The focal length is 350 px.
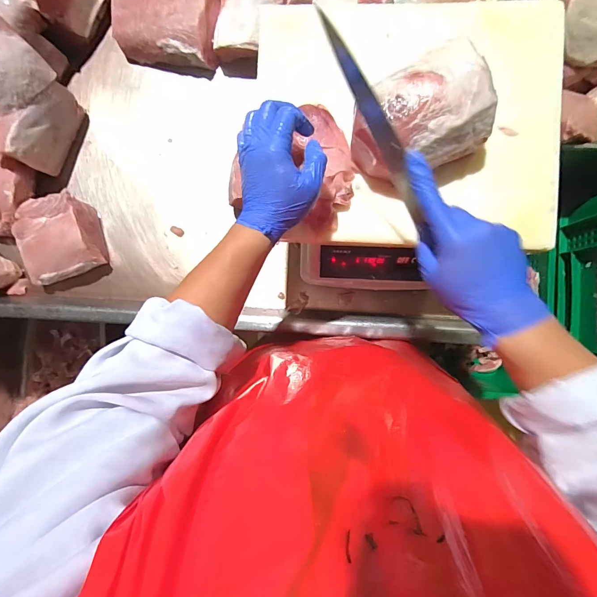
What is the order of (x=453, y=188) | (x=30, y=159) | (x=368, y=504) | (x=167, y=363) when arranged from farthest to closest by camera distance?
1. (x=30, y=159)
2. (x=453, y=188)
3. (x=167, y=363)
4. (x=368, y=504)

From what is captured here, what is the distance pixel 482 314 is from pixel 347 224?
0.189m

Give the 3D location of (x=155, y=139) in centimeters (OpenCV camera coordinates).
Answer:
(-26.8, -29.6, 65.3)

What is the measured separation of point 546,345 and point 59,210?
0.717 meters

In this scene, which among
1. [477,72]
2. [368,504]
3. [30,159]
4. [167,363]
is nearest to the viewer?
[368,504]

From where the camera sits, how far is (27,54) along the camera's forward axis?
543 millimetres

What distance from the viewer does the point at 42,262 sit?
0.615 m

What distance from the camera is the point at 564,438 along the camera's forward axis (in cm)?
30.0

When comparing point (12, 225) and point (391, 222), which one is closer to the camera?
point (391, 222)

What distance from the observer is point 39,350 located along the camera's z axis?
1.315 metres

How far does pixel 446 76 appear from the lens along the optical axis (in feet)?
1.202

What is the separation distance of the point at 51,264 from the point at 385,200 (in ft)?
1.897

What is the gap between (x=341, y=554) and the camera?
0.179 meters

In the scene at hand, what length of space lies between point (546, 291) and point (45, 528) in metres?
1.078

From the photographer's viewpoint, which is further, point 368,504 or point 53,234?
point 53,234

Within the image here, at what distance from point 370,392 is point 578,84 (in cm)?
84.9

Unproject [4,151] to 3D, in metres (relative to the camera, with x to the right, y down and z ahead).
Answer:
(-0.480, -0.239, 0.563)

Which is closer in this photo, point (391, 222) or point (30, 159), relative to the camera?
point (391, 222)

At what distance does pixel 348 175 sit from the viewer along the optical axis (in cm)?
43.4

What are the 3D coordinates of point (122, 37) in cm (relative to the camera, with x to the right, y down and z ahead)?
(-31.4, -46.2, 62.5)

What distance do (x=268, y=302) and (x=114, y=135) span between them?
430 millimetres

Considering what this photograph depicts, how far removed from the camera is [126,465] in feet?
0.760

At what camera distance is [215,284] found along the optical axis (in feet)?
1.167
